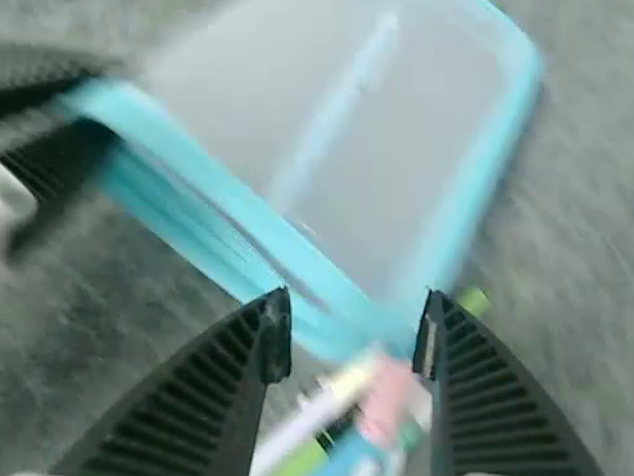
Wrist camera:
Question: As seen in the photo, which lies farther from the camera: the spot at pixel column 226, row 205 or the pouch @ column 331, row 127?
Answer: Checking the spot at pixel column 226, row 205 against the pouch @ column 331, row 127, the farther from the camera turns out to be the pouch @ column 331, row 127.

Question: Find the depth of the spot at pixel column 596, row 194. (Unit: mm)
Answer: The z-distance from the camera to the spot at pixel column 596, row 194 is 292 millimeters.

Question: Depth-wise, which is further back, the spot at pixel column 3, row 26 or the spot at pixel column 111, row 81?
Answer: Measured from the camera, the farther of the spot at pixel column 3, row 26 and the spot at pixel column 111, row 81 is the spot at pixel column 3, row 26.

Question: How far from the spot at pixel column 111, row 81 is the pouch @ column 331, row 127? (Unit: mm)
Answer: The actual distance between the pouch @ column 331, row 127 and the spot at pixel column 111, row 81 is close to 124 millimeters.

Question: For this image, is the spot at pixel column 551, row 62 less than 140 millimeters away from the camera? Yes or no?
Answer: no

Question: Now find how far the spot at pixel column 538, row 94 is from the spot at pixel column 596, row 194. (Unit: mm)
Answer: The direct distance between the spot at pixel column 596, row 194 and the spot at pixel column 538, row 94 works out to 60 millimeters.

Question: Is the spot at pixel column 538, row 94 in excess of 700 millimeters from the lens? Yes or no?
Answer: no

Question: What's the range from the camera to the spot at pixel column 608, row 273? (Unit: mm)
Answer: From where the picture was taken, the spot at pixel column 608, row 273 is about 283 millimeters away.

